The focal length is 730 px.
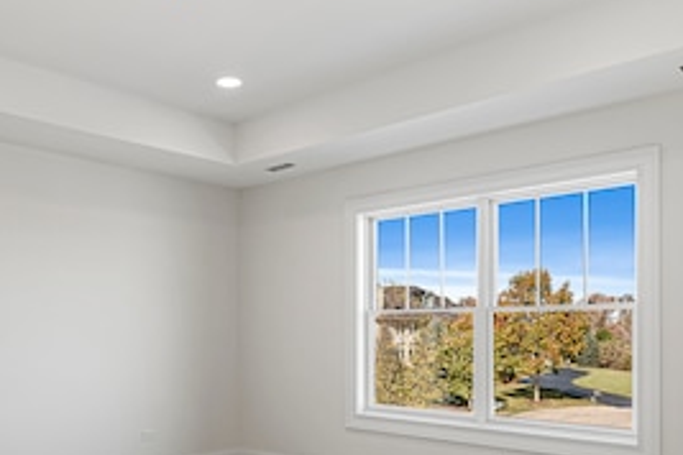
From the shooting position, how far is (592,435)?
4497 millimetres

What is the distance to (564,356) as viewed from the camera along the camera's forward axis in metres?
4.81

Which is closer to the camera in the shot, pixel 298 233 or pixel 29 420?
pixel 29 420

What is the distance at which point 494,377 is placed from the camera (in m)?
5.02

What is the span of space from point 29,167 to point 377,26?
8.45 feet

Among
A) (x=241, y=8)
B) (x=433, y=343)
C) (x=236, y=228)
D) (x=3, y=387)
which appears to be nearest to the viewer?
(x=241, y=8)

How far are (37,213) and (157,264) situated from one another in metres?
1.12

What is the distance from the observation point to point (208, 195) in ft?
20.7

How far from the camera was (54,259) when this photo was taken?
16.5 feet

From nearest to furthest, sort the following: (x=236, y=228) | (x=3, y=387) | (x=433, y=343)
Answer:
(x=3, y=387) → (x=433, y=343) → (x=236, y=228)

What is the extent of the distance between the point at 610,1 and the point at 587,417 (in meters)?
2.39

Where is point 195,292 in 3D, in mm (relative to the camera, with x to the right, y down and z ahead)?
(-1265, 566, 6081)

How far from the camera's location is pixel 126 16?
383 cm

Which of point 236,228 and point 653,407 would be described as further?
point 236,228

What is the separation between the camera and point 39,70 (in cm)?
442

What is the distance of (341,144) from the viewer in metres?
5.20

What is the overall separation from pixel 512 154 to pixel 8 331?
3553mm

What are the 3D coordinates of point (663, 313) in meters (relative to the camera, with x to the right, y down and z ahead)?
(1.75, 0.50, 4.30)

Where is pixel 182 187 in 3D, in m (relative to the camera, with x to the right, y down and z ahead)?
(-1.36, -0.32, 6.08)

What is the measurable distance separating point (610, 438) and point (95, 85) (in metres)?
3.87

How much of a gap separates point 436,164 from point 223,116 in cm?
161

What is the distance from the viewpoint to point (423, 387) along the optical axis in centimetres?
545
